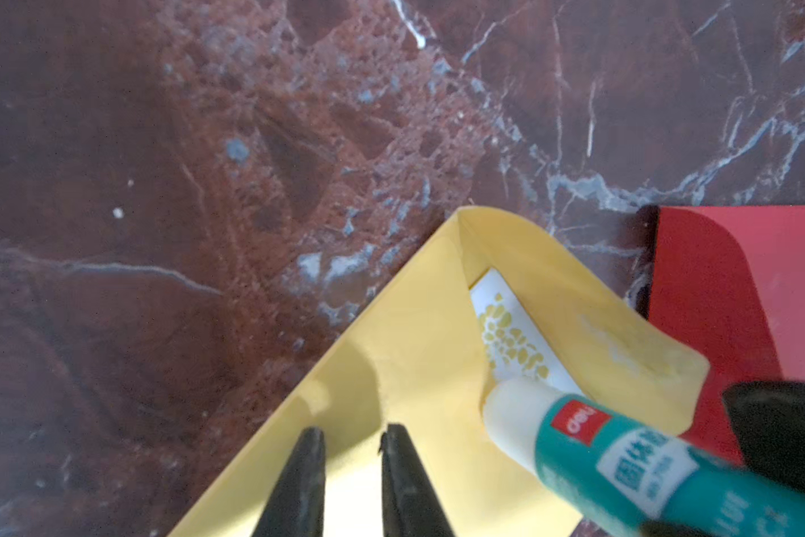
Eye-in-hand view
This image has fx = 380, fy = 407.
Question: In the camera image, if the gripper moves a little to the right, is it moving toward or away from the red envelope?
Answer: Toward

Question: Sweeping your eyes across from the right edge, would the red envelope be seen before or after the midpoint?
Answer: Before

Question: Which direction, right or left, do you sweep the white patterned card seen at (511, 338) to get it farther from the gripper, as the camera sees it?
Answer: Right

